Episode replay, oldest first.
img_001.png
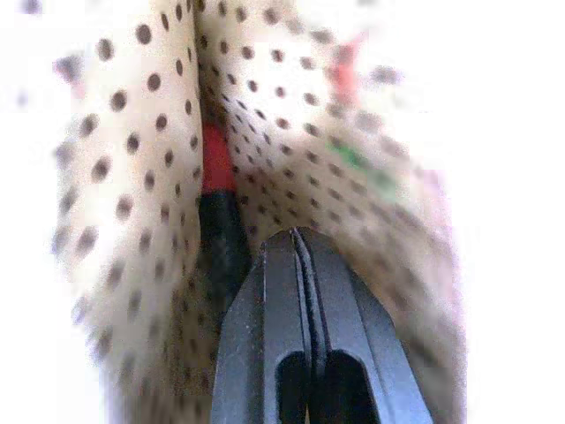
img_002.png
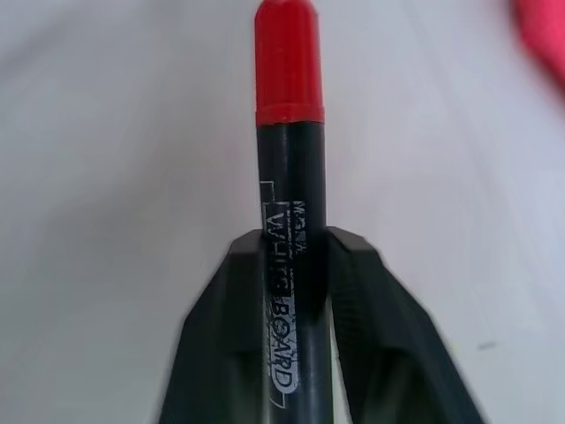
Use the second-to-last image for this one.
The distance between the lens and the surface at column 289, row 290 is 68 millimeters.
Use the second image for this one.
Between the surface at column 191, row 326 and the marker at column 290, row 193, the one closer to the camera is the surface at column 191, row 326.
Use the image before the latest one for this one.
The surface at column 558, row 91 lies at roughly 77 millimeters from the camera.
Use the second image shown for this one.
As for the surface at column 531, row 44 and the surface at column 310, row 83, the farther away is the surface at column 531, row 44.
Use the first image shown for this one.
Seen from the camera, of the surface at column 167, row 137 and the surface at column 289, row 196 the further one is the surface at column 289, row 196.
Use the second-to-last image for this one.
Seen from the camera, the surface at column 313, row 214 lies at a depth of 97 millimeters.
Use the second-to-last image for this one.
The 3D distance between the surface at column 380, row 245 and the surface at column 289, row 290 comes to 27 millimeters.
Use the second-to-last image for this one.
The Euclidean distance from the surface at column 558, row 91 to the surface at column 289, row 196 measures 69 millimeters.
